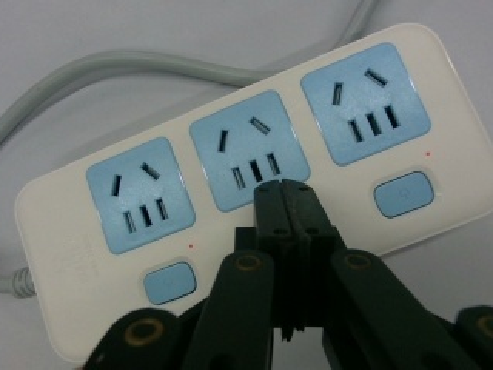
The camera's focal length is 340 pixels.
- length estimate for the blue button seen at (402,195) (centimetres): 1.8
